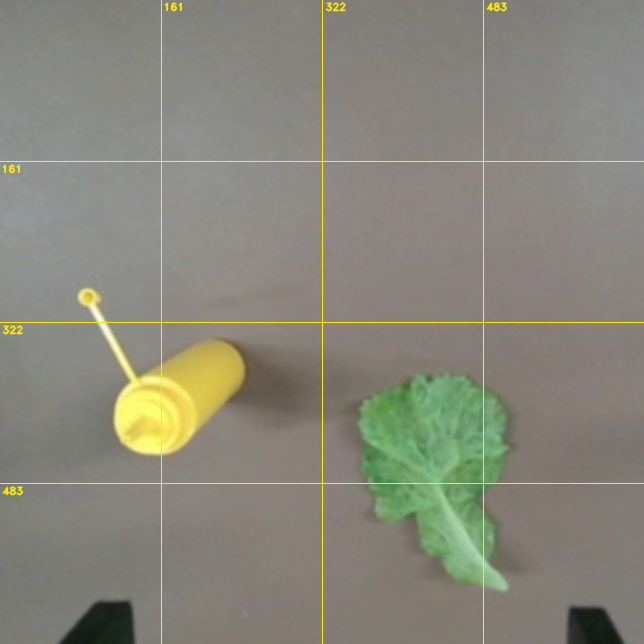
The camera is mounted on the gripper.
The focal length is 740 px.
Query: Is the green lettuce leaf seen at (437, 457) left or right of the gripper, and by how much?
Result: 3.7 cm right.
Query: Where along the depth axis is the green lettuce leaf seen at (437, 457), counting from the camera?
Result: ~55.1 cm.
